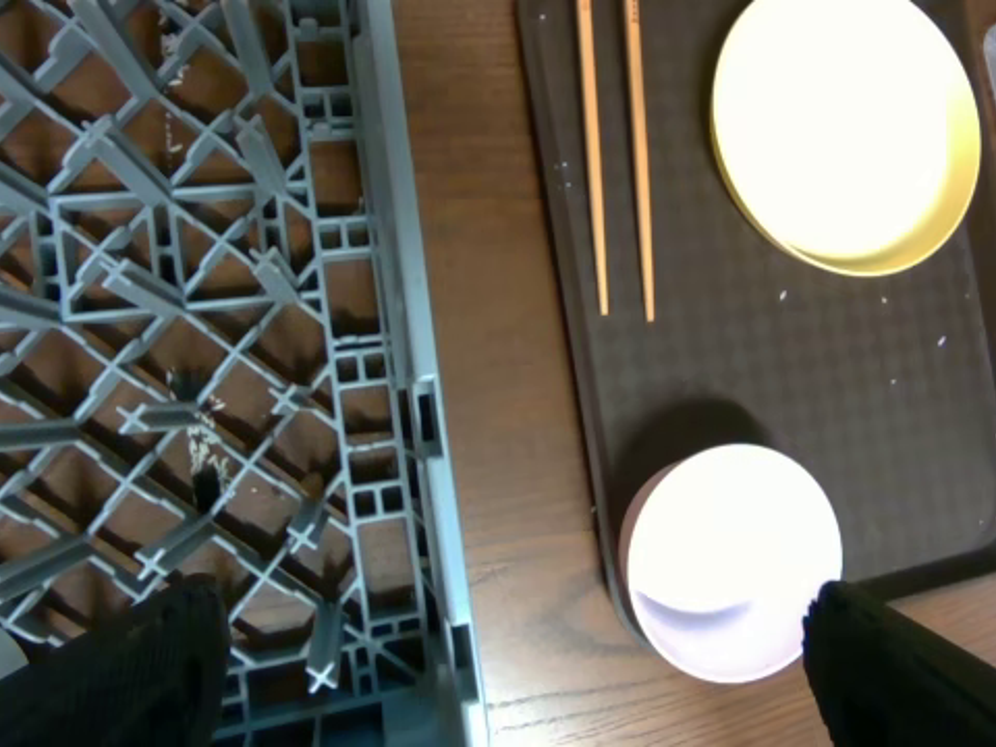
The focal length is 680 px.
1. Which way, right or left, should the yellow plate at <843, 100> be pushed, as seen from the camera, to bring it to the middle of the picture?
left
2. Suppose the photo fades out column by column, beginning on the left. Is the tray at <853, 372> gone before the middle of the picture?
no
